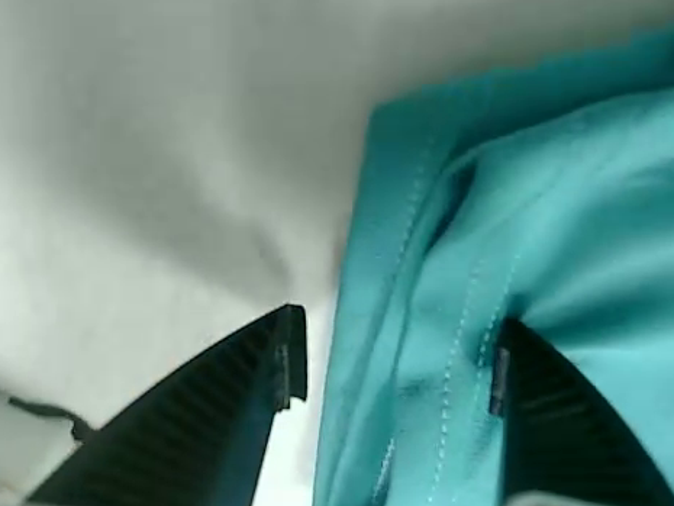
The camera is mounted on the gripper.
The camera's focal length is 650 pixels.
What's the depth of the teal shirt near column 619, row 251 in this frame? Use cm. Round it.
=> 10 cm
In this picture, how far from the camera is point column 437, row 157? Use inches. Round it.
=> 4 in
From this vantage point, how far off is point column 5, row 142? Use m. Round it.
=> 0.10 m
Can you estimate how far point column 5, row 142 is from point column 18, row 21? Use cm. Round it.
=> 2 cm
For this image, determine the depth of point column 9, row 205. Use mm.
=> 112 mm
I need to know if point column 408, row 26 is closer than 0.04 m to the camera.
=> No
